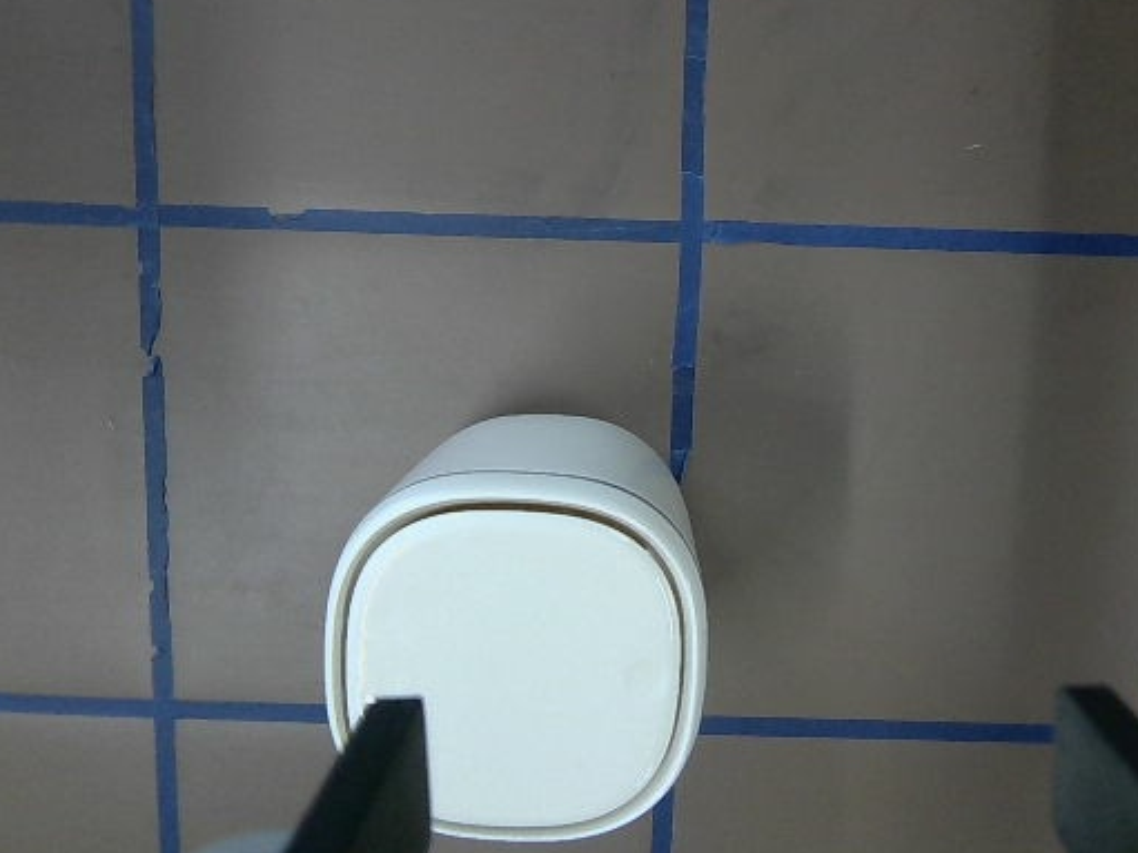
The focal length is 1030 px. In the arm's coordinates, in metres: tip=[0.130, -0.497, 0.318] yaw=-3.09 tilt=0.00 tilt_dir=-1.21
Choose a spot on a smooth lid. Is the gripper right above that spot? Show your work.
Smooth lid: pixel (531, 624)
Going straight down, the gripper lands at: (686, 406)
Error right in the picture ≈ -0.056 m
Error up in the picture ≈ -0.053 m
Picture right, in the arm's axes = (cos(yaw), sin(yaw)) = (cos(-3.09), sin(-3.09)) = (-0.999, -0.052)
Picture up, in the arm's axes = (-sin(yaw), cos(yaw)) = (0.052, -0.999)
Move = error right × picture right + error up × picture up = -0.056 × (-0.999, -0.052) + (-0.053) × (0.052, -0.999) = (0.053, 0.056) m
New position = tip + move = (0.130, -0.497) + (0.053, 0.056) = (0.183, -0.441) m
Length of the move = √(0.053² + 0.056²) = 0.077 m
Lined up (within 0.02 m)? 0.077 ≥ 0.02, so no
